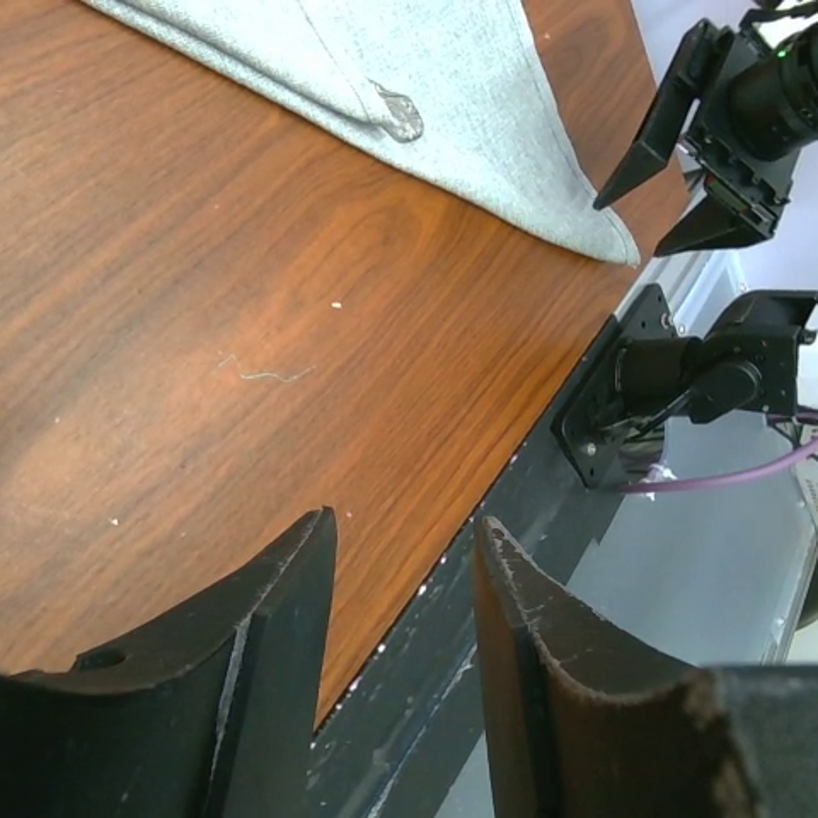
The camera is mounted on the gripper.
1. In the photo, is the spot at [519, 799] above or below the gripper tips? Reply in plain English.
The spot at [519, 799] appears below the gripper tips in the photo.
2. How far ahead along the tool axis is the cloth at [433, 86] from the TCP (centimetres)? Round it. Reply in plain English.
The fingertips would draw even with the cloth after a forward move of 33 centimetres.
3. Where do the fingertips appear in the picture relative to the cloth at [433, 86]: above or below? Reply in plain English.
The fingertips appear below the cloth at [433, 86] in the picture.
